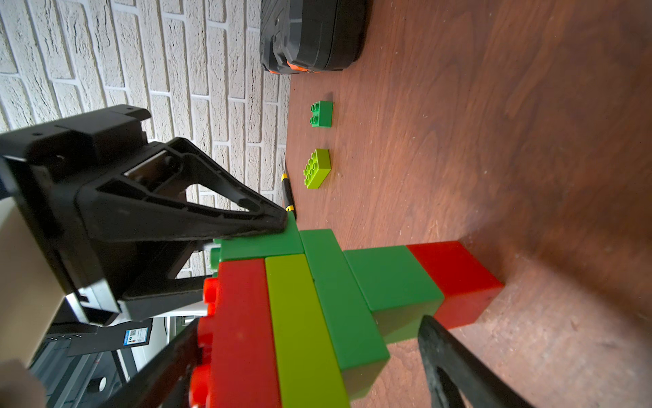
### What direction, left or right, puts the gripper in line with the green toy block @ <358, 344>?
Right for the green toy block @ <358, 344>.

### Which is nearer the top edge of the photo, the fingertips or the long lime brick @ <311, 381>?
The fingertips are nearer the top of the photo than the long lime brick @ <311, 381>.

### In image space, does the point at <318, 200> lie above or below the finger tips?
The point at <318, 200> appears above the finger tips in the photo.

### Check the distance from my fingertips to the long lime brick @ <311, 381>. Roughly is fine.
Estimated at 3 cm.

